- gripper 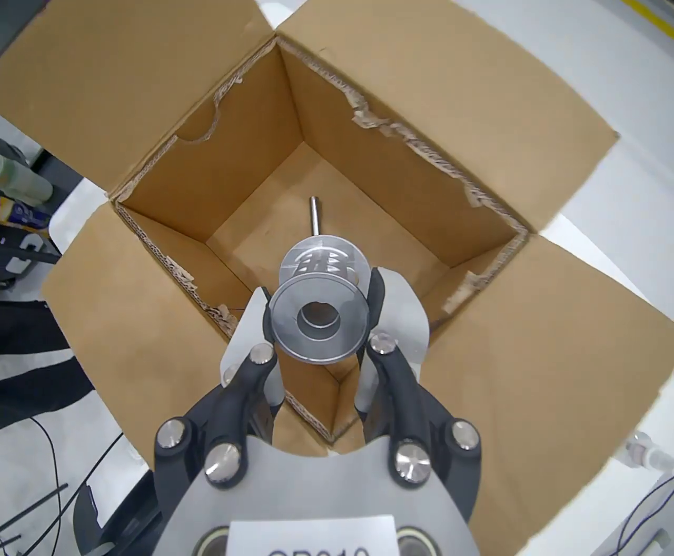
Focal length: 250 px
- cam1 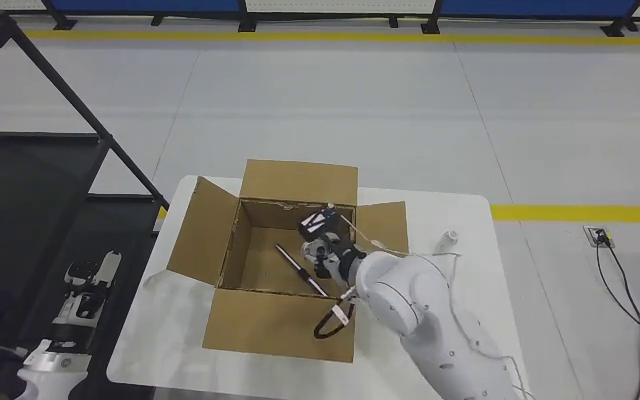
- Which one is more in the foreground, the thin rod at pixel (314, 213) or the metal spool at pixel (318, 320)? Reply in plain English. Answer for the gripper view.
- The closer one is the metal spool.
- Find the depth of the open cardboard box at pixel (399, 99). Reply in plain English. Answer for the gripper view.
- It's 212 mm away.
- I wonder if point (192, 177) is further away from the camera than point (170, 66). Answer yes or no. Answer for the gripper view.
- Yes
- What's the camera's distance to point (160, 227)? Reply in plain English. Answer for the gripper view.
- Its depth is about 286 mm.
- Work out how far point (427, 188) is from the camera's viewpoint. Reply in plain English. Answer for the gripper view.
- 240 mm from the camera.
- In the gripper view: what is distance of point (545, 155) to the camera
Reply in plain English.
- Approximately 196 mm.
